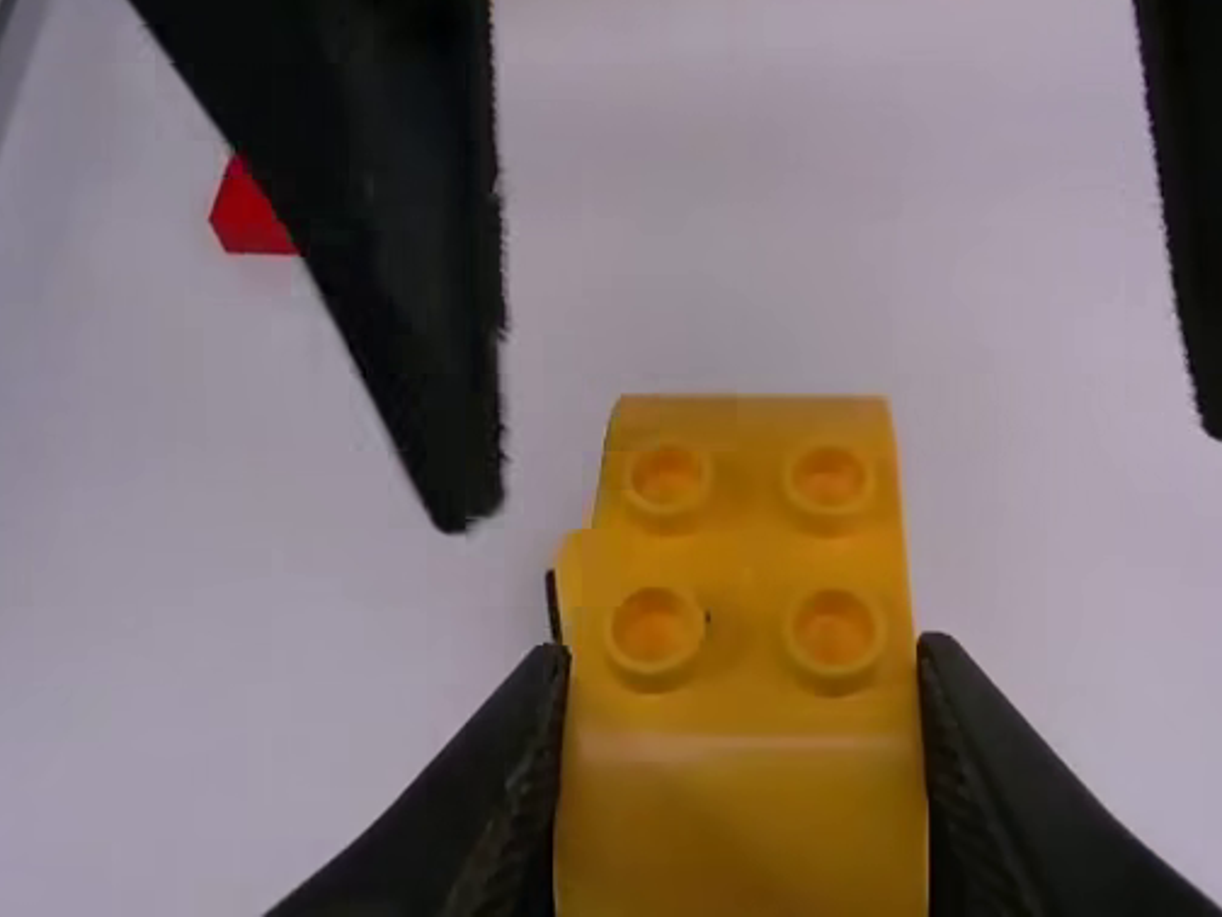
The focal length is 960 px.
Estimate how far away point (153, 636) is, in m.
0.272
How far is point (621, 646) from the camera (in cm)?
8.4
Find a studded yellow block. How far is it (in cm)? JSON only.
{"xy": [745, 782], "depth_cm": 7.7}
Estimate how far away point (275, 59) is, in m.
0.069
